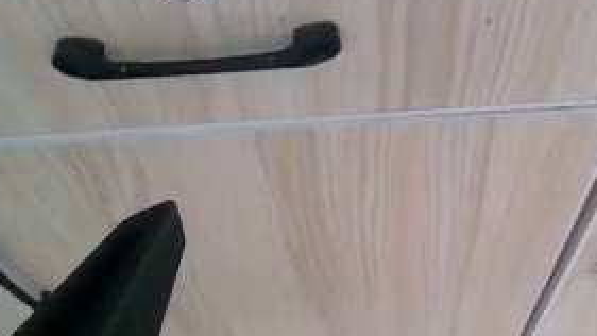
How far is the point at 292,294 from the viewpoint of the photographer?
612 mm

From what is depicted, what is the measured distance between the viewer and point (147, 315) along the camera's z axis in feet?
0.369

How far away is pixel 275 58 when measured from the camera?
335mm

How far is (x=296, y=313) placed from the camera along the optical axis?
2.137 ft

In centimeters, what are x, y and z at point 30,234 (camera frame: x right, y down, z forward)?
(-18.0, 4.8, 50.8)

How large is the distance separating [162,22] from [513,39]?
16.5cm

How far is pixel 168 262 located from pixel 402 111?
28.3cm

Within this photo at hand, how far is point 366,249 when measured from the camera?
0.542 m

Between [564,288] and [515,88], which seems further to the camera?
[564,288]

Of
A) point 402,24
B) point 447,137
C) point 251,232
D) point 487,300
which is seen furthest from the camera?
point 487,300

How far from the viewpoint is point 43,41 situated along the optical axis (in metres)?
0.342

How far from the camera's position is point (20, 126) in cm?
39.9

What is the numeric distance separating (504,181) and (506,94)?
0.320ft

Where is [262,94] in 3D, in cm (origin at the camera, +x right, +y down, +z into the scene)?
(-1.7, -3.7, 37.5)

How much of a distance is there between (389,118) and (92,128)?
0.528 feet

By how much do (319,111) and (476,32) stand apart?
9.7 cm

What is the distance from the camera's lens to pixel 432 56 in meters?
0.352

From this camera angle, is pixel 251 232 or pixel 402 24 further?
pixel 251 232

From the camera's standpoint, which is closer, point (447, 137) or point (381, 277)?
point (447, 137)

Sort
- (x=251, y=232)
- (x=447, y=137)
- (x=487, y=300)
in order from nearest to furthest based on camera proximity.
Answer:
(x=447, y=137), (x=251, y=232), (x=487, y=300)

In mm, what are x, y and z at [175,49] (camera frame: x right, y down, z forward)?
(-55, -53, 345)

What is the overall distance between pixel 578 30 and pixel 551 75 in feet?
0.112

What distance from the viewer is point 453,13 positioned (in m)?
0.326
